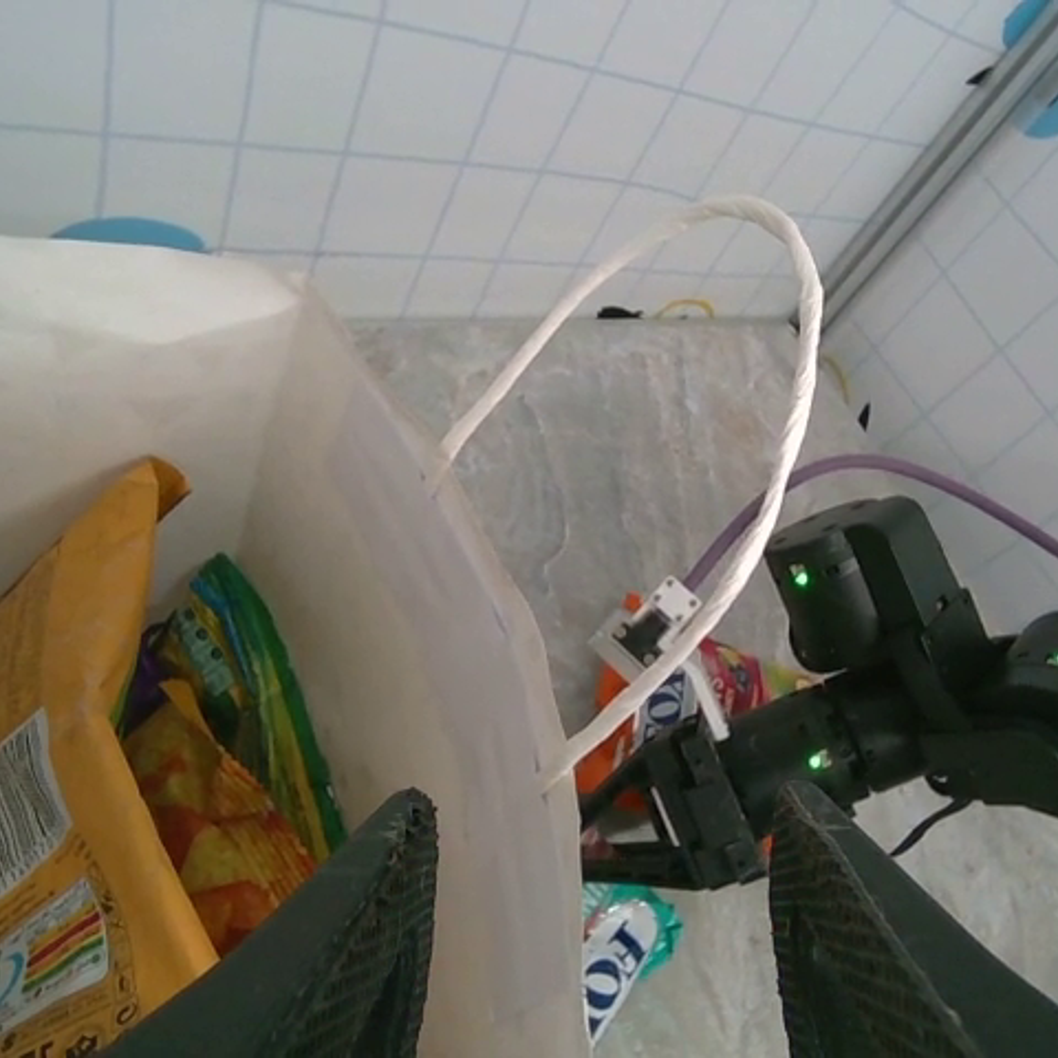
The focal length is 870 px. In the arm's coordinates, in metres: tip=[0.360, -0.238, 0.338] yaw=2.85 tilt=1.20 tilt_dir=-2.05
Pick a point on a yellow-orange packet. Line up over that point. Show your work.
Yellow-orange packet: pixel (23, 772)
Where the gripper would land: below the image
Offset right in the image ≈ -0.080 m
Offset up in the image ≈ 0.050 m
Image right, in the arm's axes = (cos(yaw), sin(yaw)) = (cos(2.85), sin(2.85)) = (-0.958, 0.287)
Image up, in the arm's axes = (-sin(yaw), cos(yaw)) = (-0.287, -0.958)
Move = offset right · image right + offset up · image up = -0.080 · (-0.958, 0.287) + 0.050 · (-0.287, -0.958) = (0.062, -0.071) m
New position = tip + move = (0.360, -0.238) + (0.062, -0.071) = (0.422, -0.309) m
Distance to move = √(0.062² + (-0.071)²) = 0.094 m
Lined up to begin with (within 0.02 m)? 0.094 ≥ 0.02, so no
